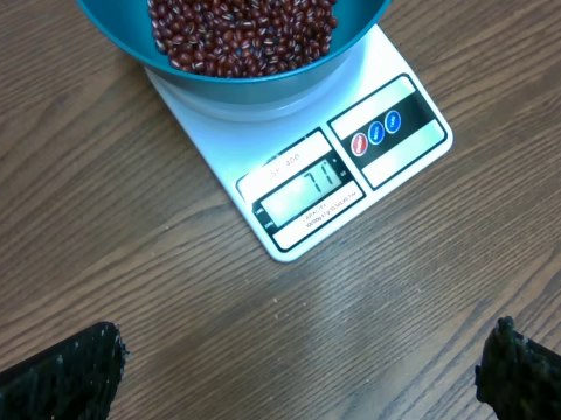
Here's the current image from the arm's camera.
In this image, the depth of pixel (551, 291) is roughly 0.253 m.
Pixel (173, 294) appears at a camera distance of 0.254 m.
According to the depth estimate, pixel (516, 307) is 0.252 m from the camera.
